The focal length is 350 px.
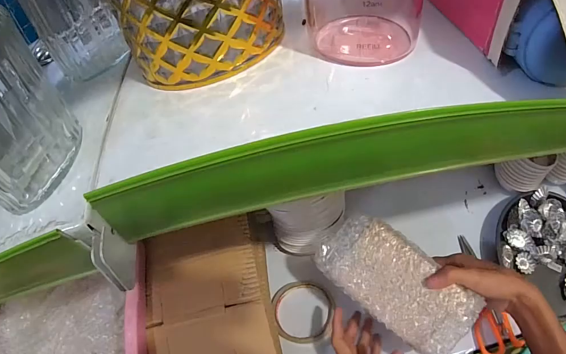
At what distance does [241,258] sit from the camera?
0.38 m

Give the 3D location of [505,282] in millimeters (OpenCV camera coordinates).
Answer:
(230, 104, 296)

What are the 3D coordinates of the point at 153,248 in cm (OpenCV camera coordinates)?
(-16.7, 8.3, 41.5)

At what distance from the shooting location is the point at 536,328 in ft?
0.91

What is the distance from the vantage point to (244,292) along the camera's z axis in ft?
1.17

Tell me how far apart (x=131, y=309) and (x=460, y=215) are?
1.592ft

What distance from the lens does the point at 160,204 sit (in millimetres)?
171

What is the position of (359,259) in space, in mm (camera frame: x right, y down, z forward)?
(80, 87, 356)

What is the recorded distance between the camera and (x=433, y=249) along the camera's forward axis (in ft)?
1.57

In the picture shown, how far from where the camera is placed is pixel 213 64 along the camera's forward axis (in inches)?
7.19

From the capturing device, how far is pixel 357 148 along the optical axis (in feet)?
0.48

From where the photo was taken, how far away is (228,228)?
16.17 inches

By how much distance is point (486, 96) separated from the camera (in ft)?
0.52
